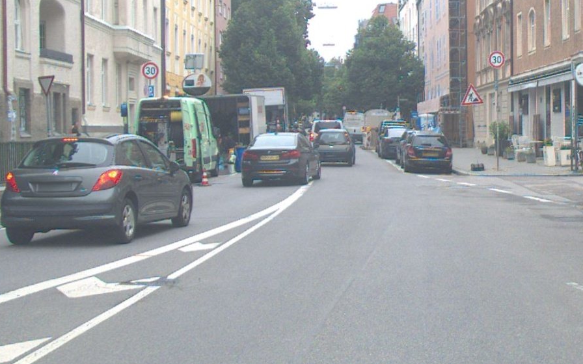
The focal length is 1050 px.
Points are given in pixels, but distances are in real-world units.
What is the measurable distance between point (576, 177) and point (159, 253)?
20.8 meters

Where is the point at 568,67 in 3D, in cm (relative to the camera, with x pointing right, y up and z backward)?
(1115, 442, -4138)

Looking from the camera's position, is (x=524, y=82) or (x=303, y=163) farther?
(x=524, y=82)

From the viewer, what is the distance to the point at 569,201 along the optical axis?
23.1 m

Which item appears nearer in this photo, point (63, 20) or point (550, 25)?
point (63, 20)

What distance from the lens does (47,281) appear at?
449 inches

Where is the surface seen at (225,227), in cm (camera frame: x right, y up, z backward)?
(-105, -70, -1733)

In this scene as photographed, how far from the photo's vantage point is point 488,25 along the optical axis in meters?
62.1

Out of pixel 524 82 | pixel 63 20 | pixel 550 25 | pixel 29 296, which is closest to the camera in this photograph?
pixel 29 296

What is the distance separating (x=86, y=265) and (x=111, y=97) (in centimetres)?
3661

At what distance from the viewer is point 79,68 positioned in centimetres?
4268

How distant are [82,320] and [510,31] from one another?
163 feet

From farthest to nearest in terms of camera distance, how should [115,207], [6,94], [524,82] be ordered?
1. [524,82]
2. [6,94]
3. [115,207]

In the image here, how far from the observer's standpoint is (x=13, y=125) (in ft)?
112

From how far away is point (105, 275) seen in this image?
11.8m

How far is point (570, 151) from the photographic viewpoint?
37.2 meters

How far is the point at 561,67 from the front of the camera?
139 feet

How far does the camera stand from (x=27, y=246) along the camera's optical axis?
50.2 ft

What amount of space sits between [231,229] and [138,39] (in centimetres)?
3592

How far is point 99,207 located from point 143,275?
2.81 m

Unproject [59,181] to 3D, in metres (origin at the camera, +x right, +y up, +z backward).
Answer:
(-3.02, 0.02, -14.37)

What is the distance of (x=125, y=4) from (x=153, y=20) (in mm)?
6213

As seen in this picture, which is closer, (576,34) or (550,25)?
(576,34)
